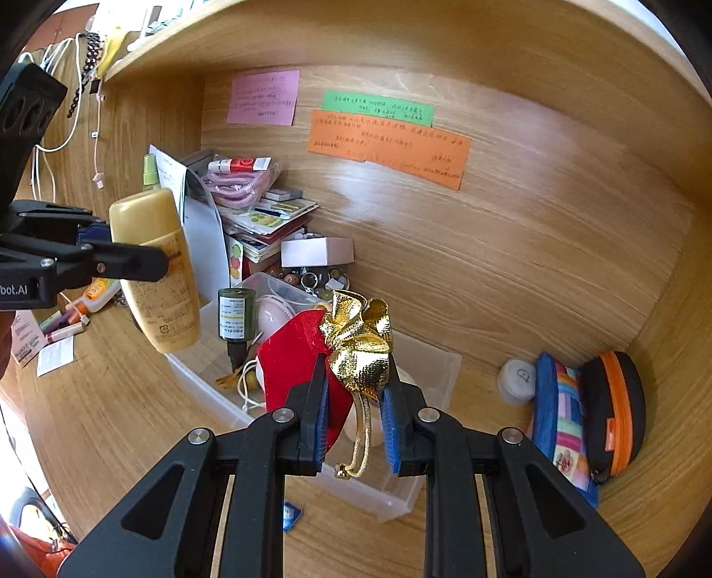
Operator: Report the depth value at the surface at (208, 217). [centimetres]
Robot: 30.0 cm
Operator: Which of the surface at (141, 323) and the surface at (196, 85) is the camera farther from?
Robot: The surface at (196, 85)
Operator: Find out if the surface at (201, 312) is farther than 13 cm from the camera
(Y/N)
Robot: Y
Operator: Under 11 cm from the camera, the surface at (259, 460)? (Y/N)
Robot: Y
Operator: How far back from the lens is the surface at (243, 174)? [centimetres]
Robot: 32.3 cm
Operator: How far is the surface at (196, 85) from the surface at (201, 312)? [centimetres]
Robot: 42.5 cm
Operator: What's the distance to the surface at (281, 220) from the camera position? [centimetres]
Robot: 31.9 cm
